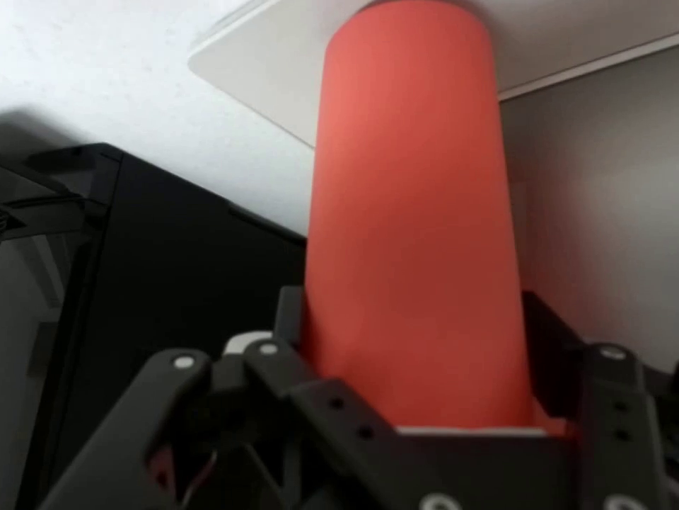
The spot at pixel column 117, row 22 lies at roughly 22.4 cm from the camera.
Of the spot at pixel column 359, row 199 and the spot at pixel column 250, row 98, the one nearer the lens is the spot at pixel column 359, row 199.
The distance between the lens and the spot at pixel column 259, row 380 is 11.0 cm.
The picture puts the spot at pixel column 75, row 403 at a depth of 27.9 cm.
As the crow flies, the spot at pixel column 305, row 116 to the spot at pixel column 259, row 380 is 16.4 cm.
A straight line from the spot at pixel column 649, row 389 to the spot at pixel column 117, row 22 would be 23.7 cm long.
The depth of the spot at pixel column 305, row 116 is 24.5 cm.
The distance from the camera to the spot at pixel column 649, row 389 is 11.8 cm.
